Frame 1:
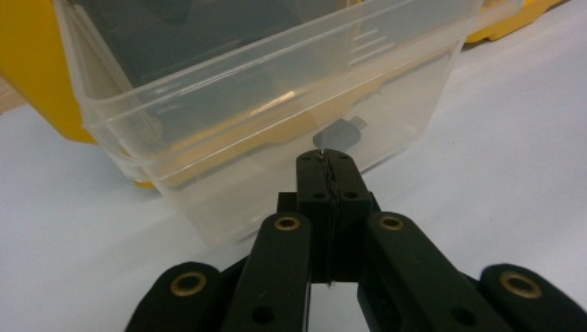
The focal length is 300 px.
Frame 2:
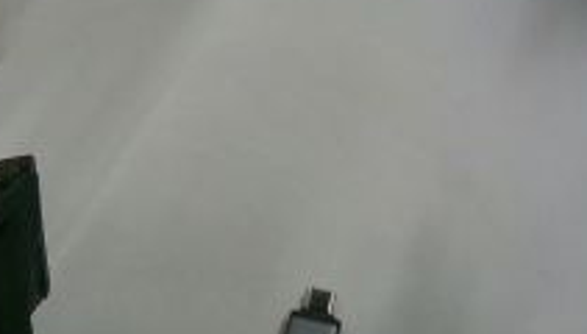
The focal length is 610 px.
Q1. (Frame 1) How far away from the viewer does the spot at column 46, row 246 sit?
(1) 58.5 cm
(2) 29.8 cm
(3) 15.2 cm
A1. 3

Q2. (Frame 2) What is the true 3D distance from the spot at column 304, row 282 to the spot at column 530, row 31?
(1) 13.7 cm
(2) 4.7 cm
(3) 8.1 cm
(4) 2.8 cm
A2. 1

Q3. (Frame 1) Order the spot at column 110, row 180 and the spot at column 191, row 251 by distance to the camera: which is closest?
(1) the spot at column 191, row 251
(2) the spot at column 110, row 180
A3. 1

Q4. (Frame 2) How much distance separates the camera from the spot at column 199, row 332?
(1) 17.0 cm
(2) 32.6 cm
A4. 1

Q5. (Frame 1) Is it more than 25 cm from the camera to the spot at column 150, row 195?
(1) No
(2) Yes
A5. 1

